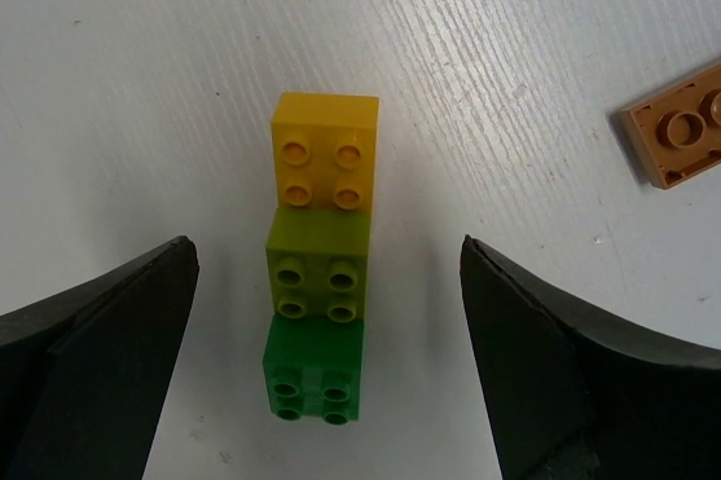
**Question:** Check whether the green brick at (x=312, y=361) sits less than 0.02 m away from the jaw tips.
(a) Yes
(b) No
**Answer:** b

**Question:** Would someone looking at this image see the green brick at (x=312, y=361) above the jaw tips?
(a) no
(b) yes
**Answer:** a

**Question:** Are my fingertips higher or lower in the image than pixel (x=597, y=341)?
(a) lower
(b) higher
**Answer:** b

